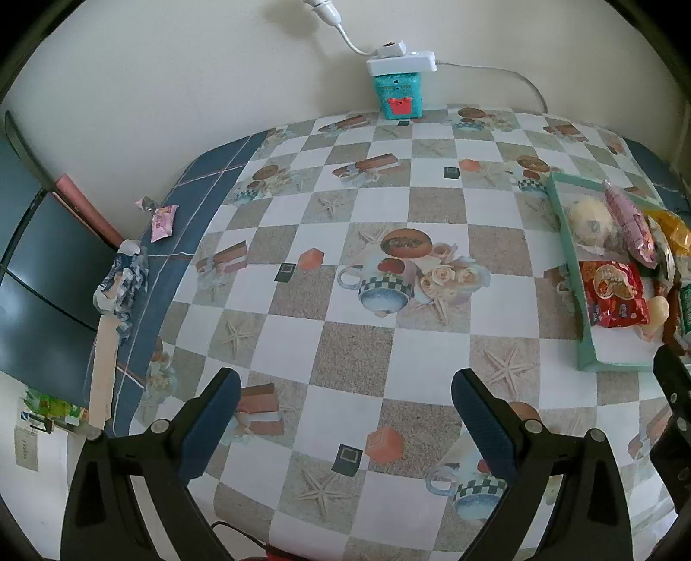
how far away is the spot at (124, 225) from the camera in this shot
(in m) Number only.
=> 0.999
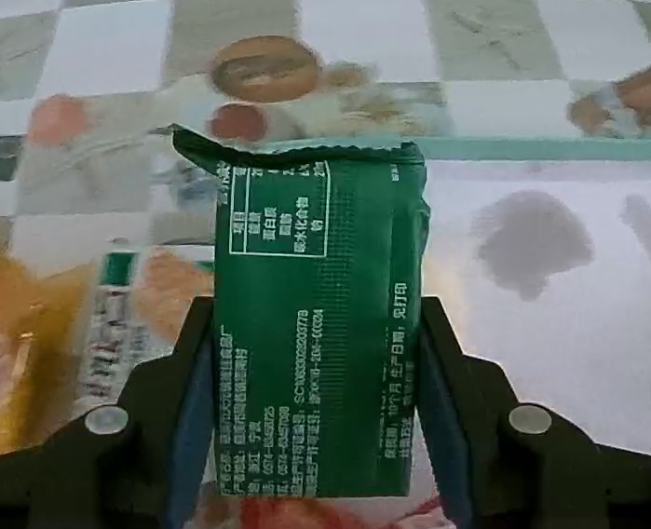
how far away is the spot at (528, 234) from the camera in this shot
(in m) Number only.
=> 0.233
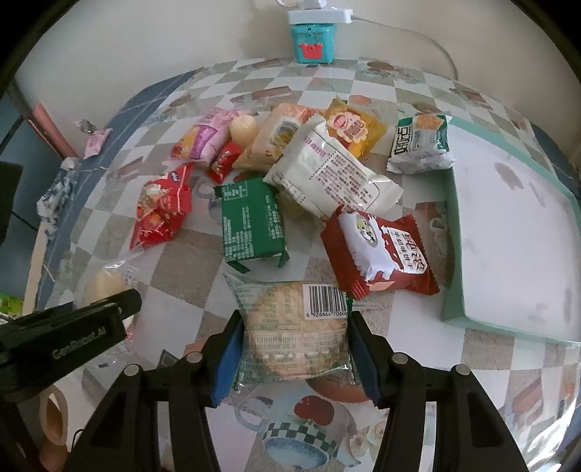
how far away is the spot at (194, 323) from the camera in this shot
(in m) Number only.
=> 0.155
